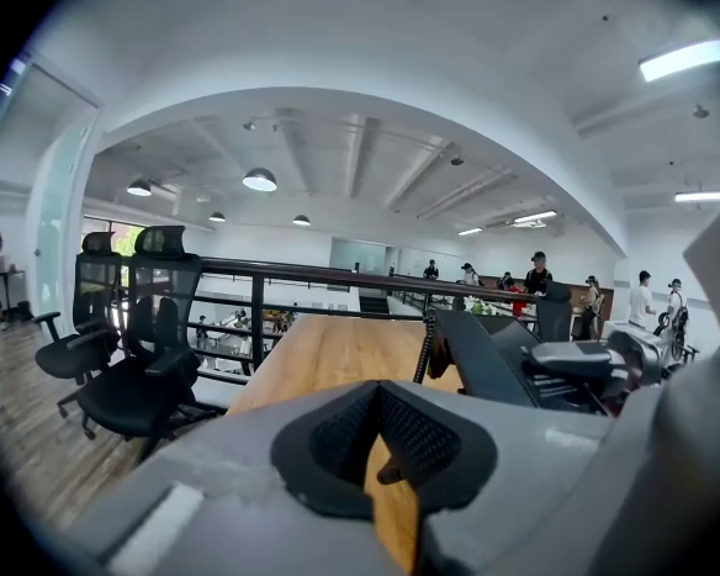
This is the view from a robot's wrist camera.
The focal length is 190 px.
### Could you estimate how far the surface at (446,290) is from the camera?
40.6 inches.

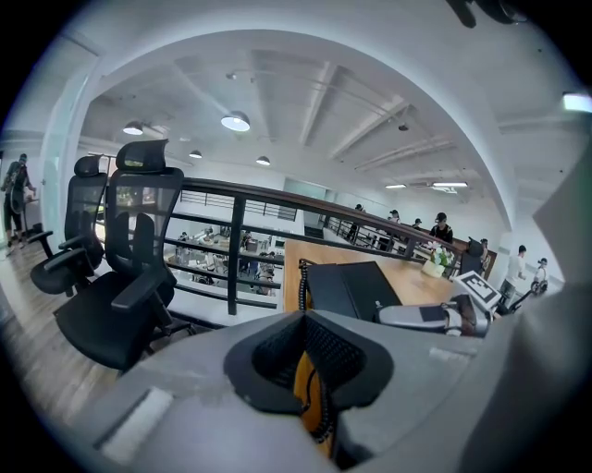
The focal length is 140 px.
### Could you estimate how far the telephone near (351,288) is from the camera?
7.3 inches.

